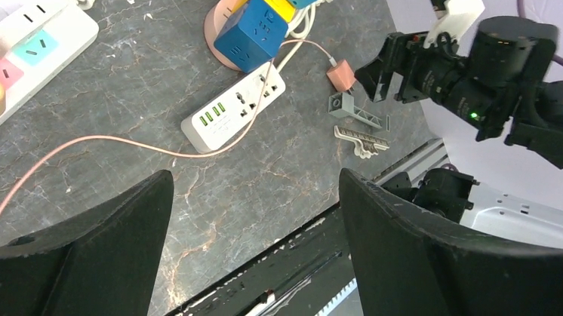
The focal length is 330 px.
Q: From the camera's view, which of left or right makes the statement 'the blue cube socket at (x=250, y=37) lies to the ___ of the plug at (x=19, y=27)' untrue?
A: Left.
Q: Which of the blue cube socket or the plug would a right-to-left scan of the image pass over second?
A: The plug.
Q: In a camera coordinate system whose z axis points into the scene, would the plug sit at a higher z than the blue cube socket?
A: No.
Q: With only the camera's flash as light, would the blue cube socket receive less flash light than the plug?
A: Yes.
